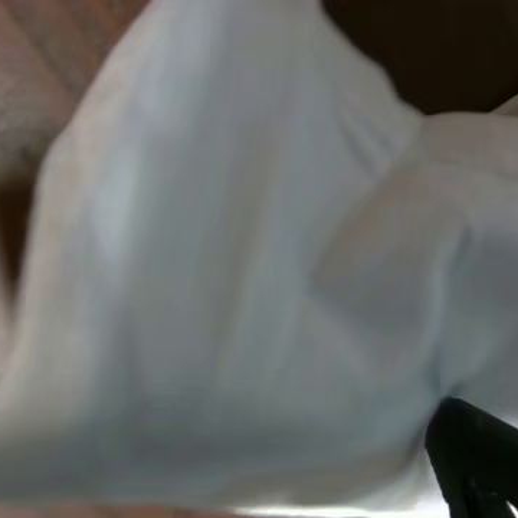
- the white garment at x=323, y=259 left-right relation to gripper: right
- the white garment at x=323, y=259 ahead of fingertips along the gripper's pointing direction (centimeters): 2.4
